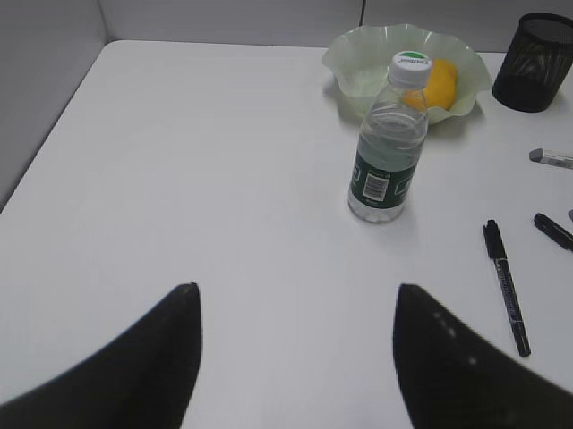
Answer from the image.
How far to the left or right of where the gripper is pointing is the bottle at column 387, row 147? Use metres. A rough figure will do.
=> right: 0.08 metres
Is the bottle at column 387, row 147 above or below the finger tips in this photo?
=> above
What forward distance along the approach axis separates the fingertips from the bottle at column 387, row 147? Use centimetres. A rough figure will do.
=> 28 centimetres
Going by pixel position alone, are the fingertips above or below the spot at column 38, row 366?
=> above
